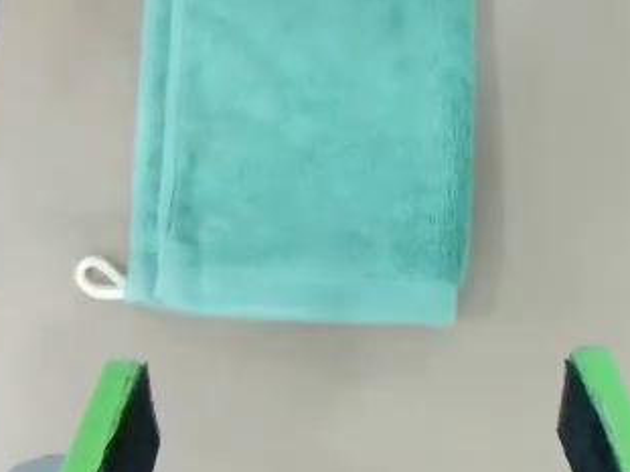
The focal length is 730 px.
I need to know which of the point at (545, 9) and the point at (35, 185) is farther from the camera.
The point at (35, 185)
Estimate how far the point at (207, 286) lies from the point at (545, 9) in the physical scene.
220 millimeters
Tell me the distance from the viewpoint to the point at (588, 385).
120 millimeters
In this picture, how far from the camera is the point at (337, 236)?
356 millimeters
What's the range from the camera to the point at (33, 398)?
390 millimeters
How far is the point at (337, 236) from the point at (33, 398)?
196 millimeters
